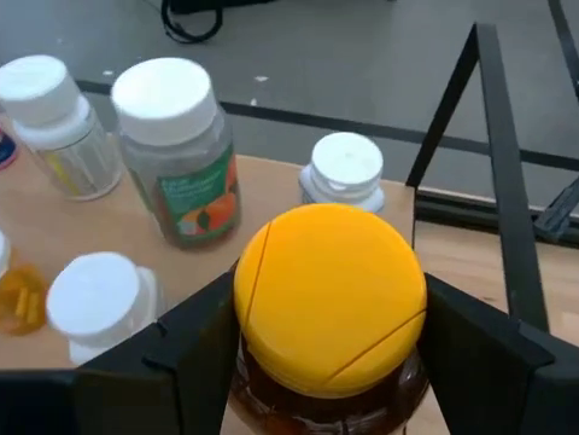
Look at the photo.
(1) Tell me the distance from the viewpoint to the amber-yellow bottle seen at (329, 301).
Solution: about 9.0 centimetres
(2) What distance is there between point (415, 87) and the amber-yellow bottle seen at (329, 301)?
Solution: about 187.5 centimetres
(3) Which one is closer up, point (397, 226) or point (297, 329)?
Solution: point (297, 329)
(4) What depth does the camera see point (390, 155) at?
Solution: about 153.6 centimetres
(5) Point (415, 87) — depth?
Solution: about 177.3 centimetres
